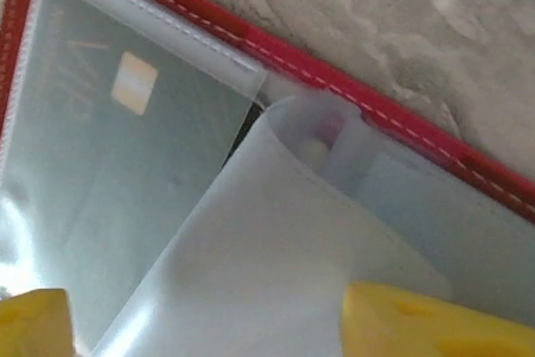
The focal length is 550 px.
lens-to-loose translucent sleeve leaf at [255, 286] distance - 10 centimeters
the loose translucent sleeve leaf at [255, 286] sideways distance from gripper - right: 1 centimeter
